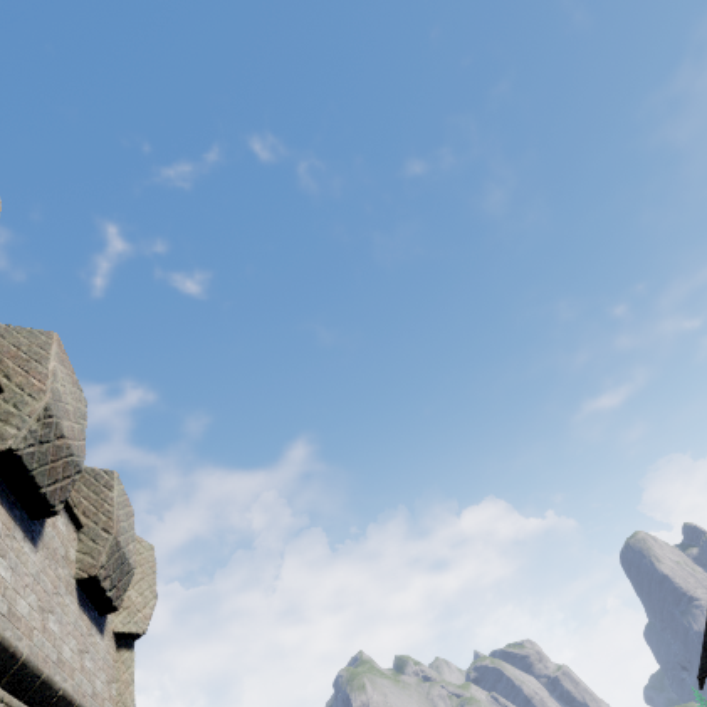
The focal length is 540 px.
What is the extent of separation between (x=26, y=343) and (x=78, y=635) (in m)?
4.02

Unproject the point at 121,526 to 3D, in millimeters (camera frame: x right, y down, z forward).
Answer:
(-3617, 2804, 8612)

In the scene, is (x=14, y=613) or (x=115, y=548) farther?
(x=115, y=548)

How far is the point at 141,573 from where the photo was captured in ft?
33.4

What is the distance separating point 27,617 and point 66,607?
1334 millimetres

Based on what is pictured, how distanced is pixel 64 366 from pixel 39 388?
0.79 meters

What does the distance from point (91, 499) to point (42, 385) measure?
9.99 feet

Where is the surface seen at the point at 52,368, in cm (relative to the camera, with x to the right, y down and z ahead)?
(-344, 23, 651)

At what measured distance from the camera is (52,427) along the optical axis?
6.28m

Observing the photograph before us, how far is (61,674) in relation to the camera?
6522 millimetres

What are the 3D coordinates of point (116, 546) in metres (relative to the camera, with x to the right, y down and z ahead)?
(-3.56, 3.00, 8.26)

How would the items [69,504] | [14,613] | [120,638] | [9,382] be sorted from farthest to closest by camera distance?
[120,638] → [69,504] → [9,382] → [14,613]

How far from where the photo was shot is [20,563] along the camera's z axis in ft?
19.6

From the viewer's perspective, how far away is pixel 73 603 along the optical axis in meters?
7.39

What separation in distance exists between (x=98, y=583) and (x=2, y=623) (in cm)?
267

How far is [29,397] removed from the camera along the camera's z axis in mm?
6137

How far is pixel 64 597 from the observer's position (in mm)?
7116

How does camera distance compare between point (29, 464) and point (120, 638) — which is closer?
point (29, 464)

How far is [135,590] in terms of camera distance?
9844mm

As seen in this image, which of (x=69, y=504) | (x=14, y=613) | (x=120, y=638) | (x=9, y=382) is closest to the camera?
(x=14, y=613)

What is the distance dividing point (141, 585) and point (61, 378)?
17.0 ft

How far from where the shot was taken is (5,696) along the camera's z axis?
5.22 metres
